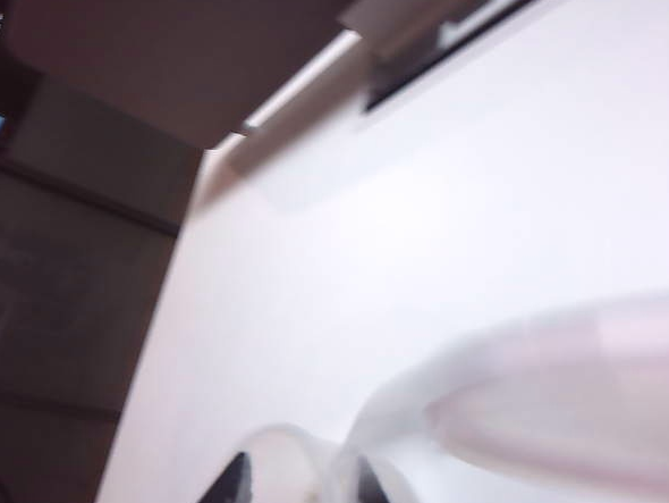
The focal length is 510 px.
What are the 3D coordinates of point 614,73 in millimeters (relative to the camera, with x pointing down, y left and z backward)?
(-104, -164, -300)

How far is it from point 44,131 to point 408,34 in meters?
2.282

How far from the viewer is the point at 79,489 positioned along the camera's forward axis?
208.0 cm

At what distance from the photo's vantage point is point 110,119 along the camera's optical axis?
250.3 cm

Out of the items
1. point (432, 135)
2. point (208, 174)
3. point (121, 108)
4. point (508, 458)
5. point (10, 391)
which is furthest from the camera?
point (10, 391)

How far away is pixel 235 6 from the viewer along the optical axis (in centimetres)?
55.7

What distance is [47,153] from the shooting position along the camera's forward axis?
2.313 metres

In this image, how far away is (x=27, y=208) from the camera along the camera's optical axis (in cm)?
221.6

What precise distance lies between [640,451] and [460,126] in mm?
260

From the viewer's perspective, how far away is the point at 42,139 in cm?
231.3

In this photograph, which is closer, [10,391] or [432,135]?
[432,135]

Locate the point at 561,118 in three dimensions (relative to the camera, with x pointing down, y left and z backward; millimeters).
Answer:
(-83, -142, -320)

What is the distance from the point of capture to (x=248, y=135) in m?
0.835

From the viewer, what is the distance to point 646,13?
296 mm

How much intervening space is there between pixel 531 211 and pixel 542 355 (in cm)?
9.0

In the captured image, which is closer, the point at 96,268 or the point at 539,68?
the point at 539,68

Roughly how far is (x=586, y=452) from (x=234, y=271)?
522mm

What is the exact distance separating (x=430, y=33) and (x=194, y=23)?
10.62 inches

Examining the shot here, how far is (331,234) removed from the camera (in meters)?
0.509

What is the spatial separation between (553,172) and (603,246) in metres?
0.064

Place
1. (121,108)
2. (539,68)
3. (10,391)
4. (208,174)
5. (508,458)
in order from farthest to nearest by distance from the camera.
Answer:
1. (10,391)
2. (208,174)
3. (121,108)
4. (539,68)
5. (508,458)

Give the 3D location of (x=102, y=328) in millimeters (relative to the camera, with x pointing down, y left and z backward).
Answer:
(335, 1007, -2274)
